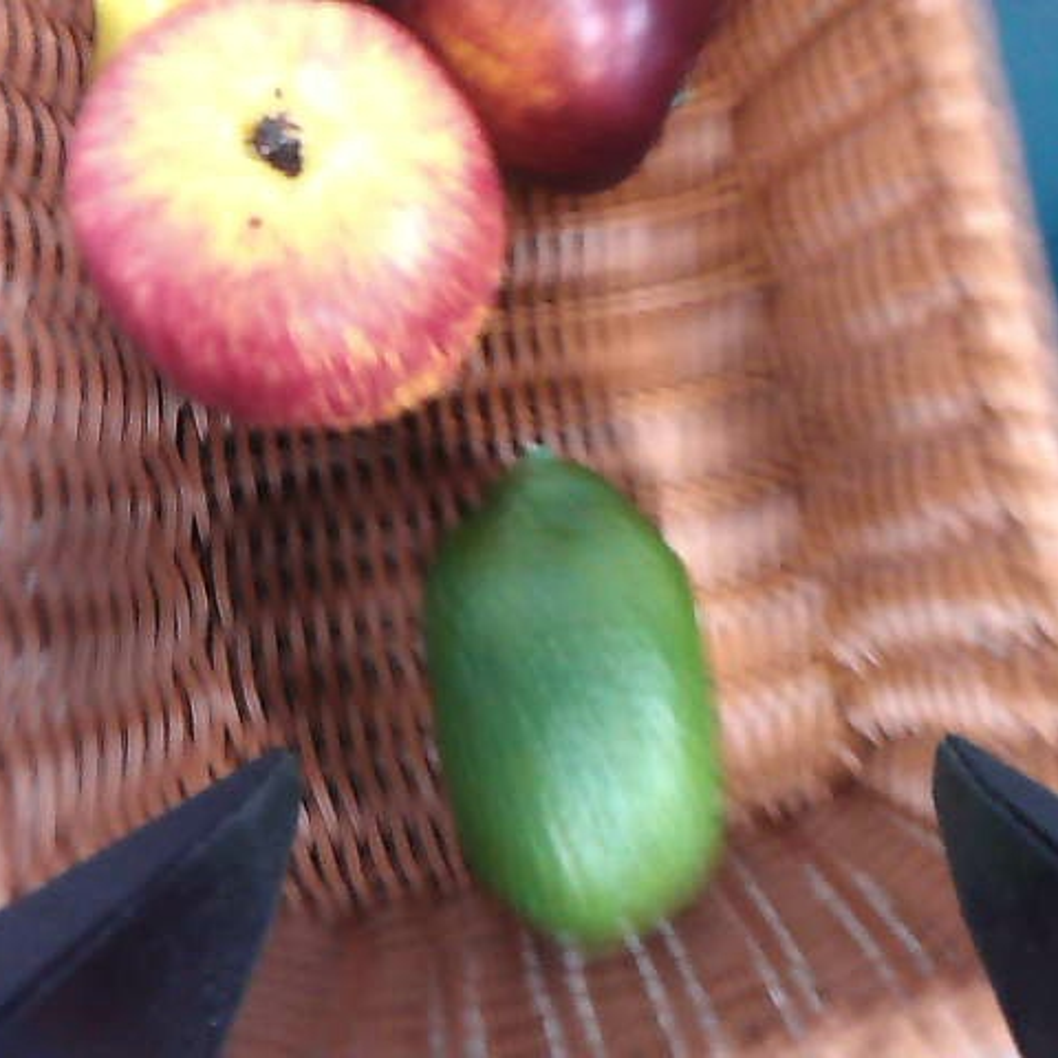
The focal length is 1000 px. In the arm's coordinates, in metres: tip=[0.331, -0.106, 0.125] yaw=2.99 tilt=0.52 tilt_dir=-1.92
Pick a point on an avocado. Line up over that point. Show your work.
Avocado: pixel (571, 702)
Going straight down, the gripper lands at: (600, 748)
Error right in the image ≈ -0.005 m
Error up in the image ≈ 0.008 m
Image right, in the arm's axes = (cos(yaw), sin(yaw)) = (cos(2.99), sin(2.99)) = (-0.989, 0.151)
Image up, in the arm's axes = (-sin(yaw), cos(yaw)) = (-0.151, -0.989)
Move = error right × image right + error up × image up = -0.005 × (-0.989, 0.151) + 0.008 × (-0.151, -0.989) = (0.004, -0.009) m
Target = tip + move = (0.331, -0.106) + (0.004, -0.009) = (0.335, -0.115) m
Distance to move = √(0.004² + (-0.009)²) = 0.010 m
Already lined up (within 0.02 m)? 0.010 < 0.02, so yes
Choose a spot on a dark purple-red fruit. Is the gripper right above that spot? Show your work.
Dark purple-red fruit: pixel (563, 76)
Going straight down, the gripper lands at: (600, 748)
Error right in the image ≈ -0.007 m
Error up in the image ≈ 0.117 m
Image right, in the arm's axes = (cos(yaw), sin(yaw)) = (cos(2.99), sin(2.99)) = (-0.989, 0.151)
Image up, in the arm's axes = (-sin(yaw), cos(yaw)) = (-0.151, -0.989)
Move = error right × image right + error up × image up = -0.007 × (-0.989, 0.151) + 0.117 × (-0.151, -0.989) = (-0.011, -0.117) m
Target = tip + move = (0.331, -0.106) + (-0.011, -0.117) = (0.320, -0.223) m
Distance to move = √((-0.011)² + (-0.117)²) = 0.118 m
Lined up (within 0.02 m)? 0.118 ≥ 0.02, so no
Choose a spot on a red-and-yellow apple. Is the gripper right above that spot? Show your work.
Red-and-yellow apple: pixel (285, 210)
Going straight down, the gripper lands at: (600, 748)
Error right in the image ≈ -0.050 m
Error up in the image ≈ 0.081 m
Image right, in the arm's axes = (cos(yaw), sin(yaw)) = (cos(2.99), sin(2.99)) = (-0.989, 0.151)
Image up, in the arm's axes = (-sin(yaw), cos(yaw)) = (-0.151, -0.989)
Move = error right × image right + error up × image up = -0.050 × (-0.989, 0.151) + 0.081 × (-0.151, -0.989) = (0.037, -0.088) m
Target = tip + move = (0.331, -0.106) + (0.037, -0.088) = (0.368, -0.194) m
Distance to move = √(0.037² + (-0.088)²) = 0.095 m
Lined up (within 0.02 m)? 0.095 ≥ 0.02, so no
